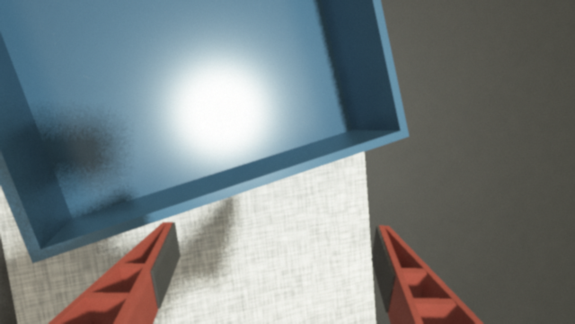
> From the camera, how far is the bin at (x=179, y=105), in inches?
9.9
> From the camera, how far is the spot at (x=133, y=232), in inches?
10.0
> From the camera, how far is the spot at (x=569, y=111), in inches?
14.5
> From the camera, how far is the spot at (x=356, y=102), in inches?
10.8
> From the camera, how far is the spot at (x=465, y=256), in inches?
13.6
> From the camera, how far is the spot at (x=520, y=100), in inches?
13.7
